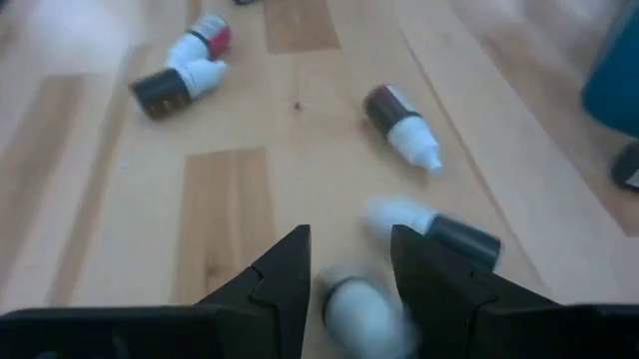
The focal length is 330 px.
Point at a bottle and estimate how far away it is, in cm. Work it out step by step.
Position in the image: (397, 121)
Opposite edges: (372, 92), (441, 168)
Apparent size = √((441 − 372)² + (168 − 92)²) = 103 px
Physical size ≈ 4.8 cm
Depth = focal length × physical size / apparent size = 330 × 4.8 / 103 = 15.4 cm
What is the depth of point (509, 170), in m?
0.147
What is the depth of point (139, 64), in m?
0.196
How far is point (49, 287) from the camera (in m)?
0.118
